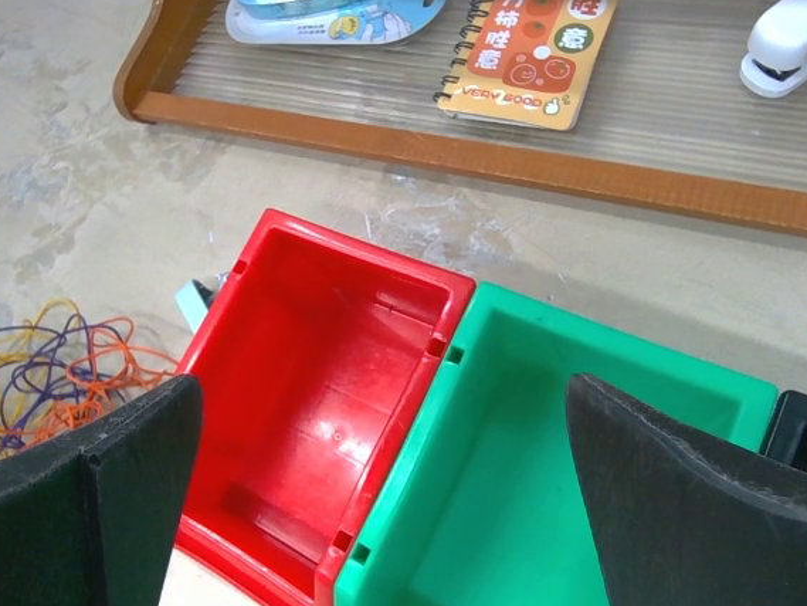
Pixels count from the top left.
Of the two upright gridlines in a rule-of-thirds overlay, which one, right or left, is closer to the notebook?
right
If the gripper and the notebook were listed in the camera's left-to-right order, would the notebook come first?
no
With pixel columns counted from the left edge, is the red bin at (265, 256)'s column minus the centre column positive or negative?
negative
